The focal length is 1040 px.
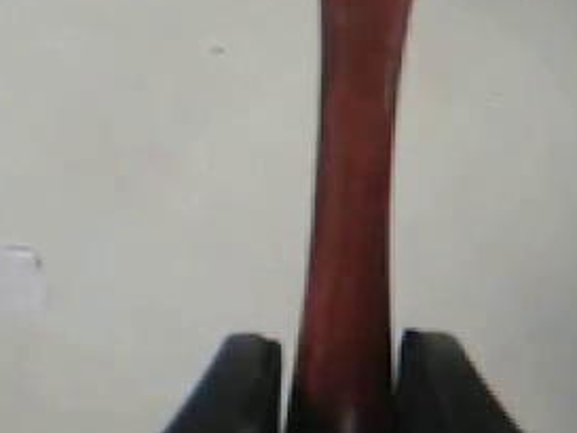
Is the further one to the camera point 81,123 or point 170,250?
point 170,250

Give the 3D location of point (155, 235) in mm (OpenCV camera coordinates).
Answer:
(-30, 4, 242)

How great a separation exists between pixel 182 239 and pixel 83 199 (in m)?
0.025

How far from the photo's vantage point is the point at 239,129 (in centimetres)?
23.0

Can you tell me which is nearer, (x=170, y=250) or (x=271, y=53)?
(x=271, y=53)

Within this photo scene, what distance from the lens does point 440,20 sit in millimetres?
221

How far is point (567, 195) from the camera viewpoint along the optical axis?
0.833ft

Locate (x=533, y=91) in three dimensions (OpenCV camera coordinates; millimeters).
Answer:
(56, -29, 235)

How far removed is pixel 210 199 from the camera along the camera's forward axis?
9.41 inches

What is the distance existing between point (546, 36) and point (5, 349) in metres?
0.145

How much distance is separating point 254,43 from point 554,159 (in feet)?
0.264

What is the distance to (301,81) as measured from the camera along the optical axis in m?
0.225

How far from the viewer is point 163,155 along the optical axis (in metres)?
0.230

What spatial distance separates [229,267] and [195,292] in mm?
11

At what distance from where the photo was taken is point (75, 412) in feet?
0.880

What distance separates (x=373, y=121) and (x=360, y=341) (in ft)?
0.070

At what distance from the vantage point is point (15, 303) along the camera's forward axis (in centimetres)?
24.6

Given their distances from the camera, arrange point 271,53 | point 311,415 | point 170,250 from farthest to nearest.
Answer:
1. point 170,250
2. point 271,53
3. point 311,415

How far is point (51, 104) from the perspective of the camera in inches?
8.62

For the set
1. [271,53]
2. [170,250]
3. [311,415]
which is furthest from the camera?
[170,250]

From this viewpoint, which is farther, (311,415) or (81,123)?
(81,123)

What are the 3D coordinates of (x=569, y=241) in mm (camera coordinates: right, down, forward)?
(71, 6, 262)

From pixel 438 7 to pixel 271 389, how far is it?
0.447 feet
